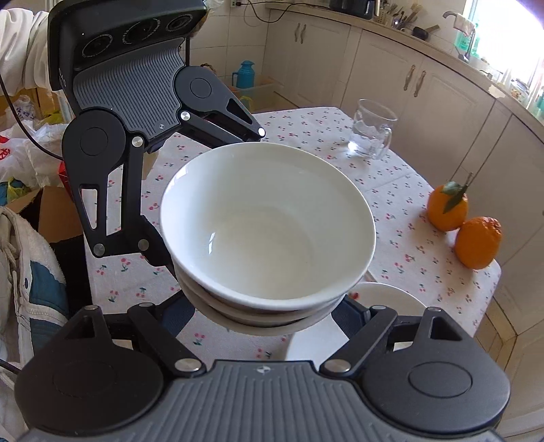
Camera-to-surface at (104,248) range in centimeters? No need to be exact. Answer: roughly 12 cm
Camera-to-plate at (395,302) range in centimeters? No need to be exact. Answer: roughly 23 cm
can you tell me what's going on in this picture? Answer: a black robotic arm is reaching in by a white bowl over a table with a floral cloth, with a white plate, two orange fruits and a clear glass container nearby.
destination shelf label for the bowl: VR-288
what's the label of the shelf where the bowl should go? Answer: VR-288
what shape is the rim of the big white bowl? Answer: round
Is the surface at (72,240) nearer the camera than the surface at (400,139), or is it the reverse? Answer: the surface at (72,240)
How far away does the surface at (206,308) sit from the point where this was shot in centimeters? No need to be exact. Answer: roughly 10 cm
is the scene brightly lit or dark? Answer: brightly lit
